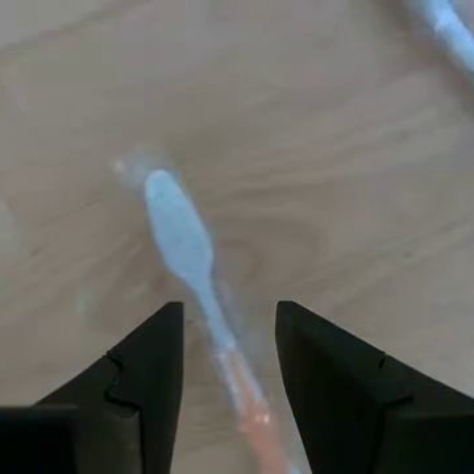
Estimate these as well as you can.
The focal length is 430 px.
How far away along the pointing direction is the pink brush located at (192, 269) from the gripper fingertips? 3.0 centimetres forward.
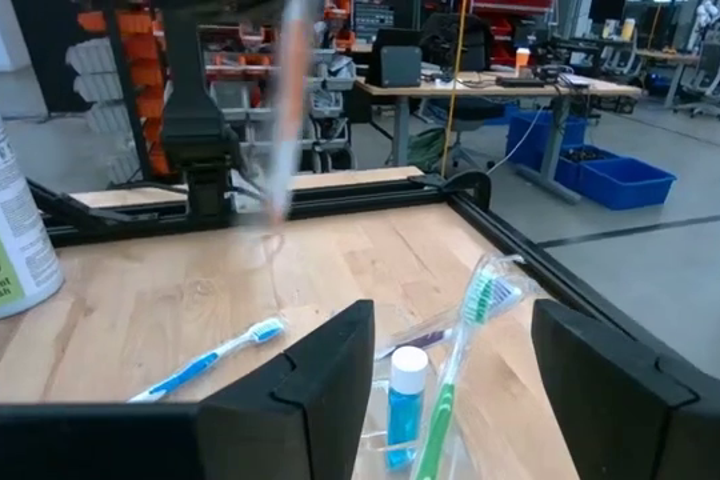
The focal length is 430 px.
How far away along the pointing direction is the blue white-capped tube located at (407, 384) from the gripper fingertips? 11.8 centimetres forward.
